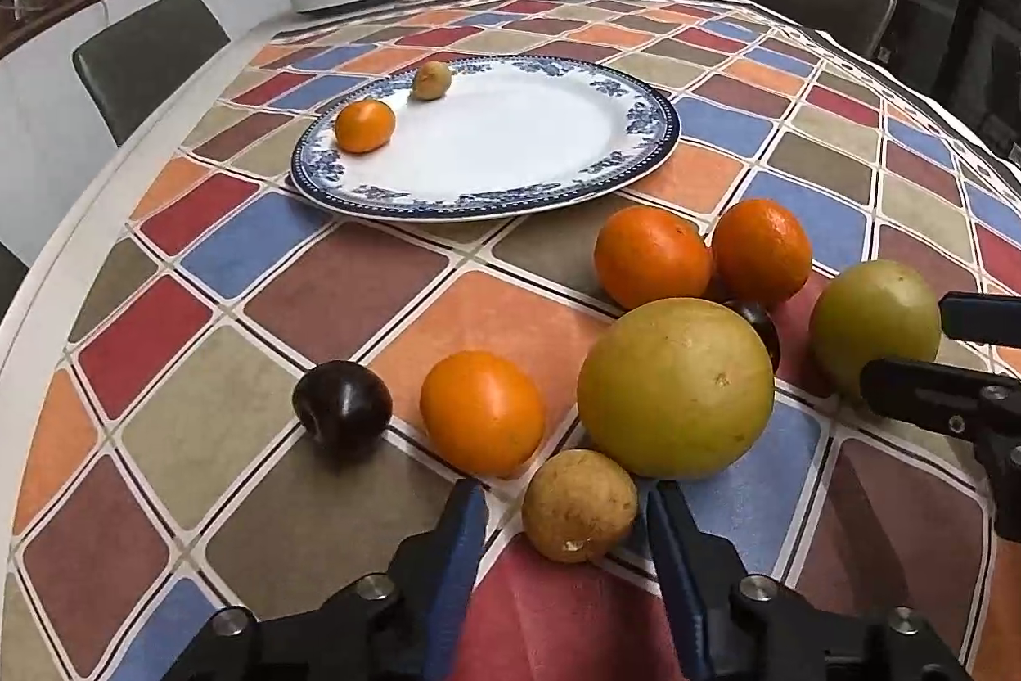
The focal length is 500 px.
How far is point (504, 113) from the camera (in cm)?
27.4
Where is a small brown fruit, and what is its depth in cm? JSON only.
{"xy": [580, 504], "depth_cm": 11.1}
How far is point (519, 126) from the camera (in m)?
0.264
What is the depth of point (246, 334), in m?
0.170
